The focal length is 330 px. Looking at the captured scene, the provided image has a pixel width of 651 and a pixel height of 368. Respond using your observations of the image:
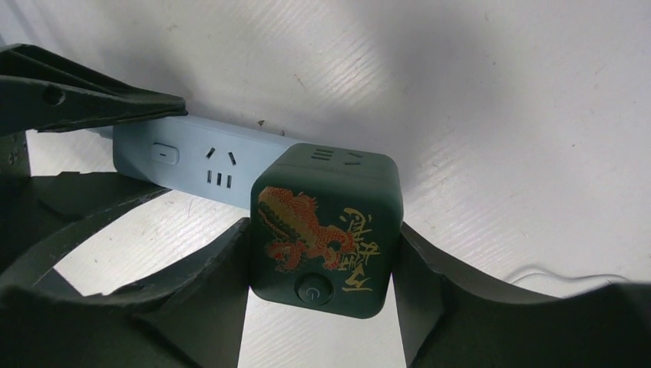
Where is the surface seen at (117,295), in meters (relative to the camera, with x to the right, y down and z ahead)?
(-0.042, 0.023, 0.066)

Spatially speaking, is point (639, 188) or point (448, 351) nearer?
point (448, 351)

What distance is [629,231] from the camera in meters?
0.195

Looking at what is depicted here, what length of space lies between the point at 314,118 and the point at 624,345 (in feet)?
0.595

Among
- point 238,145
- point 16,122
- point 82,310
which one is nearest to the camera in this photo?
point 82,310

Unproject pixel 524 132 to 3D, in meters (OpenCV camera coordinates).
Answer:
(0.115, -0.030, 0.186)

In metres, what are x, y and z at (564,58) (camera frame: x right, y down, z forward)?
(0.128, -0.066, 0.172)

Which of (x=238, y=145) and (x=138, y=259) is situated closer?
(x=238, y=145)

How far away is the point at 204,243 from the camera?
0.245 m

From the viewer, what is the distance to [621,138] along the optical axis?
0.179 m

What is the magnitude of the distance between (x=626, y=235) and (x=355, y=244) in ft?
0.626

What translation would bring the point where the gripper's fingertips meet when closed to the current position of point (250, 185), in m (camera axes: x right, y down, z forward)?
(-0.041, -0.017, 0.036)

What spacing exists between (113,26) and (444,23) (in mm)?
199

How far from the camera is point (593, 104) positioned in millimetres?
176

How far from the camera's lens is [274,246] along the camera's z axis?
121 mm

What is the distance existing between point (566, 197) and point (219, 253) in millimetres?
202

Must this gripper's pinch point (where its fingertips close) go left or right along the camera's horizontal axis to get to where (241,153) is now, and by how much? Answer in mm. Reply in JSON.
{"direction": "left", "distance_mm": 45}

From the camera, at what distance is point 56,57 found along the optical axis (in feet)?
0.540

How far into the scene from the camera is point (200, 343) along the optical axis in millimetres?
80

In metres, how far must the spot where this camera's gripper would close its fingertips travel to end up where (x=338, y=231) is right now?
0.035

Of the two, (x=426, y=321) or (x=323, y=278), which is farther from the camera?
(x=323, y=278)

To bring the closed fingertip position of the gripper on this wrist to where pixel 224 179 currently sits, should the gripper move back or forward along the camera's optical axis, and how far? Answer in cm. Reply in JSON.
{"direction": "forward", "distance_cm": 3.9}

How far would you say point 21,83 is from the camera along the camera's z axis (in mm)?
120

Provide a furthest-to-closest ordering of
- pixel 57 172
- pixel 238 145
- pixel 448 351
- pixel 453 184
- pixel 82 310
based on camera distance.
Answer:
pixel 57 172 > pixel 453 184 > pixel 238 145 > pixel 448 351 > pixel 82 310

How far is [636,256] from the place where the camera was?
19.9 centimetres

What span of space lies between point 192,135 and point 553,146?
8.17 inches

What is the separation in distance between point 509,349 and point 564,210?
0.185 meters
